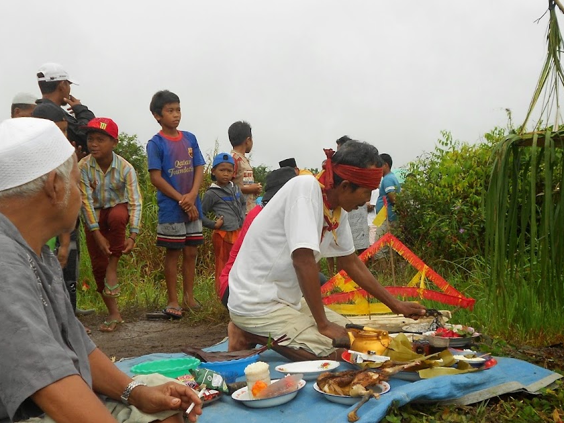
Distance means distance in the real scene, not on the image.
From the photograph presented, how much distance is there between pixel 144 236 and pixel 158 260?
16.0 inches

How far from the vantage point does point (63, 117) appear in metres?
4.44

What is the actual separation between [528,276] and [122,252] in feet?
10.5

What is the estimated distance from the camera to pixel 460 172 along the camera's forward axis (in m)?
7.14

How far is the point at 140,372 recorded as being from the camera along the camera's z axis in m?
3.36

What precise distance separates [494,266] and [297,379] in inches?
49.0

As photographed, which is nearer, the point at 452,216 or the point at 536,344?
the point at 536,344

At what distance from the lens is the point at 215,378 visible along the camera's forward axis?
3.05 metres

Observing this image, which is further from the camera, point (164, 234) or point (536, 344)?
point (164, 234)

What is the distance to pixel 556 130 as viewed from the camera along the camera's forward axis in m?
2.95

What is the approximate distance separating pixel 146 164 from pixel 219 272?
5.36 metres

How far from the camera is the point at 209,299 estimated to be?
5.96 meters

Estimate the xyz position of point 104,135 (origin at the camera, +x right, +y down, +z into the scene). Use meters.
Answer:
(-1.38, -0.59, 4.75)

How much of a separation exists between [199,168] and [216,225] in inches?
23.2

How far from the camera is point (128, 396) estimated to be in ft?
6.61

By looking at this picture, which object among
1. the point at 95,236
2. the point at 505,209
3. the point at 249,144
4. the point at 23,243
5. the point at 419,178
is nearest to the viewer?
the point at 23,243

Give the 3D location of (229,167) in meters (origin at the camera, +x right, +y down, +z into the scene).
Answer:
(-0.51, -0.43, 6.00)

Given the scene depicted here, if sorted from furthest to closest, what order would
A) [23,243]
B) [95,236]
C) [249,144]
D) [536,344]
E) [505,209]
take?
[249,144], [95,236], [536,344], [505,209], [23,243]

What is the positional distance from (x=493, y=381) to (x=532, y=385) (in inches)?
7.5

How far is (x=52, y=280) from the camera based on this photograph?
1769 millimetres

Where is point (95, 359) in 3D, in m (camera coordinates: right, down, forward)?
(-0.62, 0.49, 2.03)

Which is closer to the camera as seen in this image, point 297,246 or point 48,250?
point 48,250

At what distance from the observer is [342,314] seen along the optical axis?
4.77 m
